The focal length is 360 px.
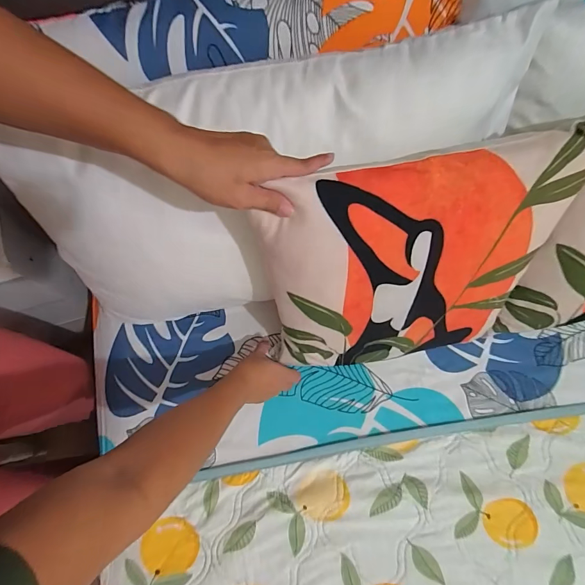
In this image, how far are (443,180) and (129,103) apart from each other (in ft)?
0.98

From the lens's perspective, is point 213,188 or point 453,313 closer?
point 213,188

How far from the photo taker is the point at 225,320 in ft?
2.20

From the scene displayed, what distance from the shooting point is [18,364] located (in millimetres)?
541

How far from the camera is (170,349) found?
0.65m

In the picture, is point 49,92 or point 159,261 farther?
point 159,261

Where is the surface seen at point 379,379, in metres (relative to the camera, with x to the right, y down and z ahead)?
(0.155, 0.157, 0.636)

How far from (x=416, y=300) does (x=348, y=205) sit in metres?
0.17

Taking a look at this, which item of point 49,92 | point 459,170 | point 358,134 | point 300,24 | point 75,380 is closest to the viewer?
point 49,92

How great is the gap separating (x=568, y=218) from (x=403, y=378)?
336 mm

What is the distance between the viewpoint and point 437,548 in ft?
1.80

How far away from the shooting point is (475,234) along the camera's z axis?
396mm

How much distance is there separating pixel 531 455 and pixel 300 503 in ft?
1.29

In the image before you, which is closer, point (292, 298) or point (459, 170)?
point (459, 170)

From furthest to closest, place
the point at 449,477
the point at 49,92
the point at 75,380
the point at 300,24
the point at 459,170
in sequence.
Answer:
the point at 75,380 → the point at 449,477 → the point at 300,24 → the point at 459,170 → the point at 49,92

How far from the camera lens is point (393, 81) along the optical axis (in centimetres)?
42.1

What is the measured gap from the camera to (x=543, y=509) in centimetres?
56.3

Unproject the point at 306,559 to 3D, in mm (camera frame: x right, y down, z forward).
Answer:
(22, 424, 542)

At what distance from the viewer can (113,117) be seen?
0.29 meters

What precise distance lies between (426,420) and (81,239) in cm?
59.6

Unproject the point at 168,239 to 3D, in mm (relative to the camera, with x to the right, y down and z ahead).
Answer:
(-155, -65, 446)

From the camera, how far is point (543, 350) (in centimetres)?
64.7

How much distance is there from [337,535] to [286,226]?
1.645 feet
